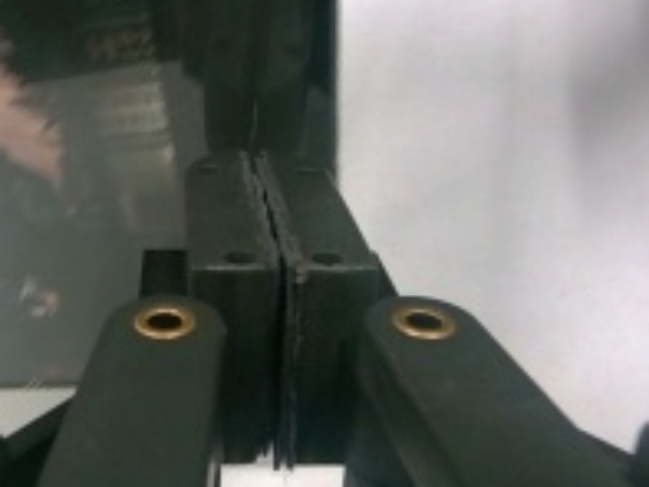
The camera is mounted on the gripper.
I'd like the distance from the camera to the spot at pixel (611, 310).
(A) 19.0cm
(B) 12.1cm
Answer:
A
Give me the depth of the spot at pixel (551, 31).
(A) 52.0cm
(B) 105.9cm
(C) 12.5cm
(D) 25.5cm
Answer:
D
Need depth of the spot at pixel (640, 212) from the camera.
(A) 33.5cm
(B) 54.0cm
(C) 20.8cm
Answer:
C
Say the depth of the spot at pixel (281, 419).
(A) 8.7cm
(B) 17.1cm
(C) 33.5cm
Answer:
A
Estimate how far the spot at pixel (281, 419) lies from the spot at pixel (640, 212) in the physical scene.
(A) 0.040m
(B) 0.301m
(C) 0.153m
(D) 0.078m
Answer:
C
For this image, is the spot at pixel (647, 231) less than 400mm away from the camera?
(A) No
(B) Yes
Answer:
B
